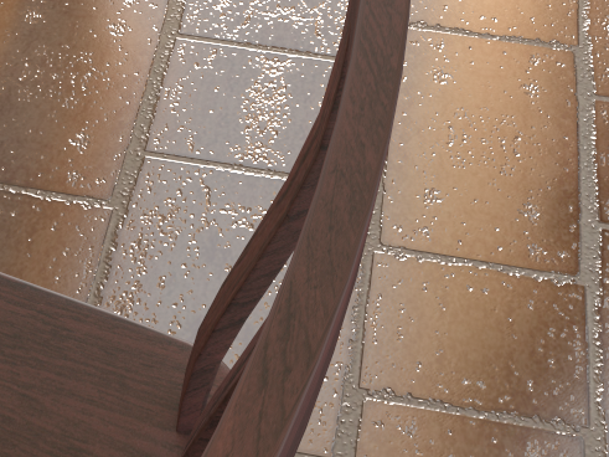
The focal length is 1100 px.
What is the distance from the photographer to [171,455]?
0.79m

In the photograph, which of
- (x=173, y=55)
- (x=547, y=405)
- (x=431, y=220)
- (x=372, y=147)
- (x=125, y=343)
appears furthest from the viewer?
(x=173, y=55)

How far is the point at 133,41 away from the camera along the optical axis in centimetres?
214

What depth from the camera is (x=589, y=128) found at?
2.11m

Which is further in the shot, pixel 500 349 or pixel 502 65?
pixel 502 65

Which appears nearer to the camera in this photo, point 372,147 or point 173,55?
point 372,147

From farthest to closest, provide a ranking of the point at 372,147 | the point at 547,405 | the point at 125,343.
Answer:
the point at 547,405
the point at 125,343
the point at 372,147

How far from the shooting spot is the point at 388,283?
1.88 metres

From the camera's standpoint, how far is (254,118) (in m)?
2.06

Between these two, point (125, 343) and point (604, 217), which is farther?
point (604, 217)

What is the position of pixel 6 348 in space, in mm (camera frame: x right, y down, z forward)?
(-223, 90, 818)

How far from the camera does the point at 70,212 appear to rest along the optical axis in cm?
191

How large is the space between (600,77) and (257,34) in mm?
677

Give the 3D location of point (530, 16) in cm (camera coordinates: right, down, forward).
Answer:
(46, -43, 227)

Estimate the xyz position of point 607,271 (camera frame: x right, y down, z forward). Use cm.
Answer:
(51, 7, 194)

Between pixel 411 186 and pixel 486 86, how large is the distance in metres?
0.30

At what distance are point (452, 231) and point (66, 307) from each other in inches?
47.2

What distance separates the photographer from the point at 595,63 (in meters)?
2.21

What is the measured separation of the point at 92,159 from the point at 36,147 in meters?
0.11

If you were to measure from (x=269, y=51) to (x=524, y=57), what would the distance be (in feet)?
1.65

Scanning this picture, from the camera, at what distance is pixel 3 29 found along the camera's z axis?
2.13 metres

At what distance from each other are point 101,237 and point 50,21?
530mm

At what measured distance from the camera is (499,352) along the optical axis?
183 cm
